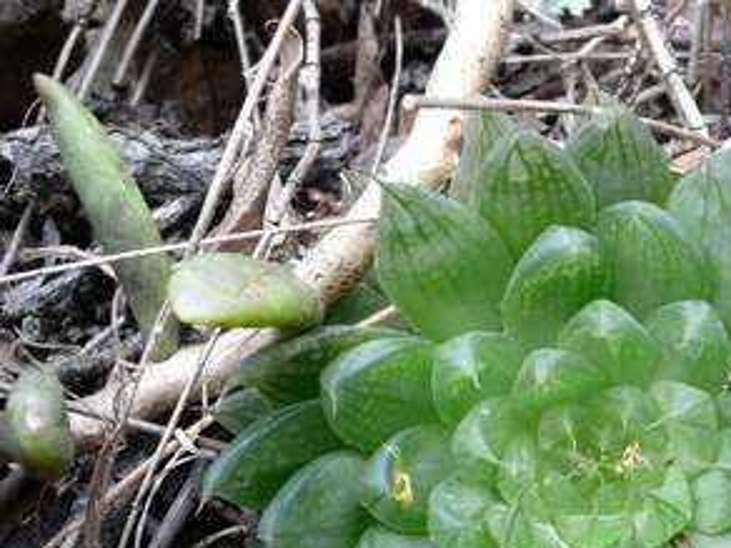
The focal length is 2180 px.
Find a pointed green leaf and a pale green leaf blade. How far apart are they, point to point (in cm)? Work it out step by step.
Pointed green leaf: at (111, 206), depth ≈ 22.9 cm
Pale green leaf blade: at (269, 456), depth ≈ 21.3 cm
Difference across the image ≈ 3.2 cm
Depth difference = 22.9 - 21.3 = 1.6 cm
Distance = sqrt(difference across the image^2 + depth difference^2) = sqrt(3.2^2 + 1.6^2) = 3.6 cm
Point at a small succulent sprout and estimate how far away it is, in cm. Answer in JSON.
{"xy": [584, 459], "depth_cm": 21.9}
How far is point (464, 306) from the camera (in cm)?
21.3
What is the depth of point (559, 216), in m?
0.211
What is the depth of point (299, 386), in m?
0.215
